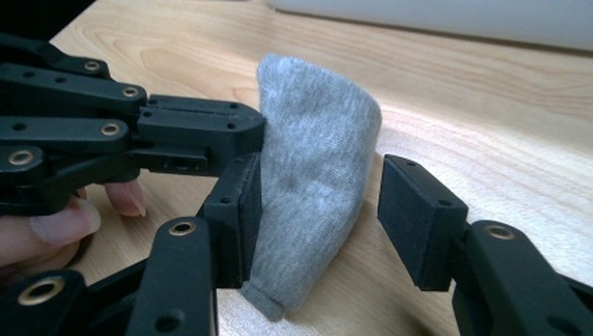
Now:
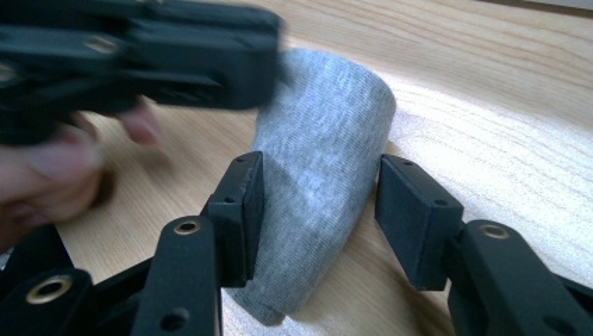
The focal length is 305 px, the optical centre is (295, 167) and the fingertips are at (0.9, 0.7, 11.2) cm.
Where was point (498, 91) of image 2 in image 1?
[455, 106]
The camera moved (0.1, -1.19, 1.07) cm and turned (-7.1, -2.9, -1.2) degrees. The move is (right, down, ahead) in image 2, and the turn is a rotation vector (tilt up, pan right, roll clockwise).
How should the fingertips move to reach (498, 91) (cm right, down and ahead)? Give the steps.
In image 1: (455, 106)
Lens distortion: small
With the camera's turn undone = (455, 106) rotated by (7.1, 2.9, 1.2) degrees = (483, 67)
Disparity in y = 67 − 91 = -24 px
Pixels from centre = 67 − 167 = -100 px
Depth = (focal length × move down − pixels from centre × move ahead) / disparity = (305 × (-1.19) − (-100) × 1.07) / (-24) = (-362.95 − (-107)) / (-24) = -255.95 / (-24) = 10.7 cm
Right of the camera = (x − centre x) × depth / focal length = (498 − 295) × 10.7 / 305 = 7.1 cm
Down from the camera = (y − centre y) × depth / focal length = (91 − 167) × 10.7 / 305 = -2.7 cm
Offset = (right, down, depth) − fingertips = (7.1, -2.7, 10.7) − (0.9, 0.7, 11.2) = (6.2, -3.4, -0.5) cm
Between the fingers? no
